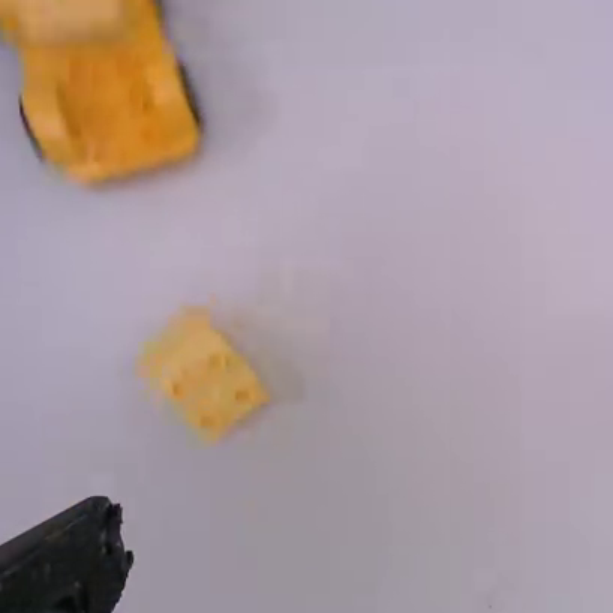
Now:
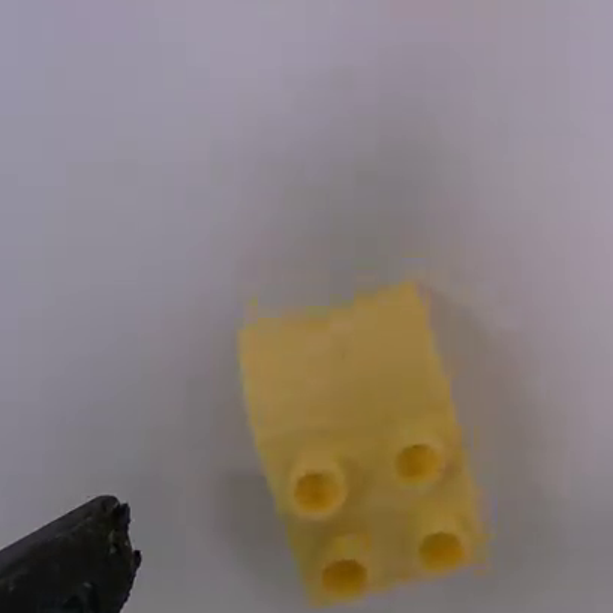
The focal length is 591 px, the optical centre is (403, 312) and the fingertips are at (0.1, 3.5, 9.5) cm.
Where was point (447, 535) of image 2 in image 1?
[242, 391]
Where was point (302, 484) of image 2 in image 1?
[178, 393]
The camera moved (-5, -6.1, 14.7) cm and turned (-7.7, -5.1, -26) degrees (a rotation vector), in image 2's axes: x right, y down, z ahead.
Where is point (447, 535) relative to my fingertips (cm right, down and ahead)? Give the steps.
Same point in image 1: (242, 391)
Lens distortion: small
Without the rotation = (242, 391) rotated by (7.7, 5.1, 26) degrees = (296, 248)
Parallax in y = 248 − 535 = -287 px
Pixels from centre = 248 − 312 = -64 px
Depth = (focal length × move down − pixels from centre × move ahead) / parallax = (591 × (-6.1) − (-64) × 14.7) / (-287) = (-3605.1 − (-940.8)) / (-287) = -2664.3 / (-287) = 9.3 cm
Right of the camera = (x − centre x) × depth / focal length = (447 − 403) × 9.3 / 591 = 0.7 cm
Down from the camera = (y − centre y) × depth / focal length = (535 − 312) × 9.3 / 591 = 3.5 cm
Offset = (right, down, depth) − fingertips = (0.7, 3.5, 9.3) − (0.1, 3.5, 9.5) = (0.6, 0.0, -0.2) cm
Would closing now pinch that exact spot? yes
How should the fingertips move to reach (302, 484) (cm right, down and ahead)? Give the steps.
Same point in image 1: (178, 393)
Lens distortion: small
Without the rotation = (178, 393) rotated by (7.7, 5.1, 26) degrees = (240, 222)
Parallax in y = 222 − 484 = -262 px
Pixels from centre = 222 − 312 = -90 px
Depth = (focal length × move down − pixels from centre × move ahead) / parallax = (591 × (-6.1) − (-90) × 14.7) / (-262) = (-3605.1 − (-1323)) / (-262) = -2282.1 / (-262) = 8.7 cm
Right of the camera = (x − centre x) × depth / focal length = (302 − 403) × 8.7 / 591 = -1.5 cm
Down from the camera = (y − centre y) × depth / focal length = (484 − 312) × 8.7 / 591 = 2.5 cm
Offset = (right, down, depth) − fingertips = (-1.5, 2.5, 8.7) − (0.1, 3.5, 9.5) = (-1.6, -1.0, -0.8) cm
Would closing now pinch that exact spot? maybe
